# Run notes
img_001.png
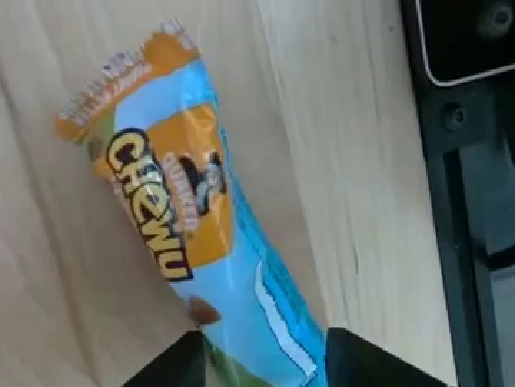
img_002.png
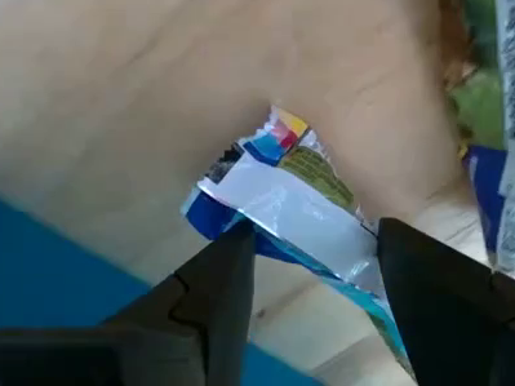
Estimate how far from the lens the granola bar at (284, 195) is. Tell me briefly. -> Depth: 4.0 inches.
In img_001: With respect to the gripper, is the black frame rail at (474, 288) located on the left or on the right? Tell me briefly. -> Confirmed: right.
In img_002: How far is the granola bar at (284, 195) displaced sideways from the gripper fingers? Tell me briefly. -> Around 0.3 inches to the left.
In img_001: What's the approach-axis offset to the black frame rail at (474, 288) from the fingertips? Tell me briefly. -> The black frame rail at (474, 288): 1.9 inches.
